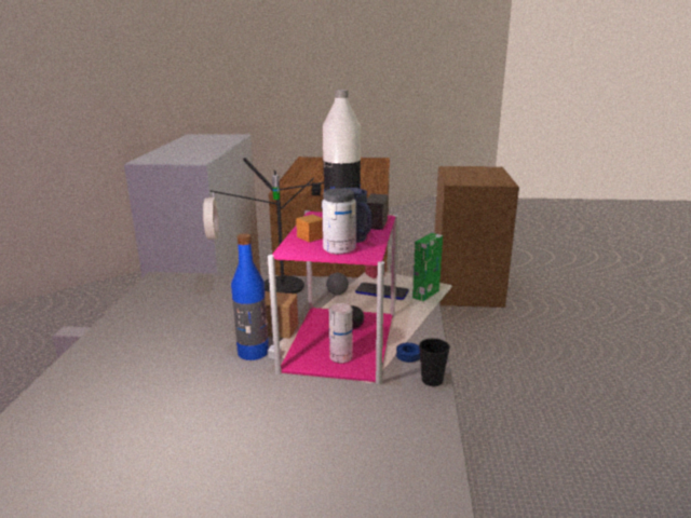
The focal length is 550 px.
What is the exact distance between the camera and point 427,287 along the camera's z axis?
5.175ft

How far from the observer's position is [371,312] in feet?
4.955

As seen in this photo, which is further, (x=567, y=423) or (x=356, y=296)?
(x=567, y=423)

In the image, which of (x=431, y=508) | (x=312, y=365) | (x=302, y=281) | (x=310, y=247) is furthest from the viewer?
(x=302, y=281)

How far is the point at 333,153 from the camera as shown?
1.250 meters

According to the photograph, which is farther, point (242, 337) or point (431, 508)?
point (242, 337)

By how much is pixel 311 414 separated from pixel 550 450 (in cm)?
160.0

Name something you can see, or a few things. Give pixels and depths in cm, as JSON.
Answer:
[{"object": "can", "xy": [340, 332], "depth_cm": 124.0}, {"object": "bottle", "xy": [248, 304], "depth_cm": 124.6}, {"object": "phone", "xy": [373, 288], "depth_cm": 164.8}]

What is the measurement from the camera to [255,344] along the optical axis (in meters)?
1.288

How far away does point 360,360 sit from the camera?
128.5cm

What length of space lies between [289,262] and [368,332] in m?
1.460

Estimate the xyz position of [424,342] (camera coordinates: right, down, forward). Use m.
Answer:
(0.175, 0.185, 1.215)

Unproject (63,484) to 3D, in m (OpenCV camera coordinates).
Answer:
(-0.488, 0.390, 0.944)

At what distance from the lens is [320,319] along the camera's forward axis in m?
1.472

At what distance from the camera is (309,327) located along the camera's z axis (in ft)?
4.704

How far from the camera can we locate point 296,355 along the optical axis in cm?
130.8

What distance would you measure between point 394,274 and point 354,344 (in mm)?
224

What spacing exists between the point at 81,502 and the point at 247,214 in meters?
1.965
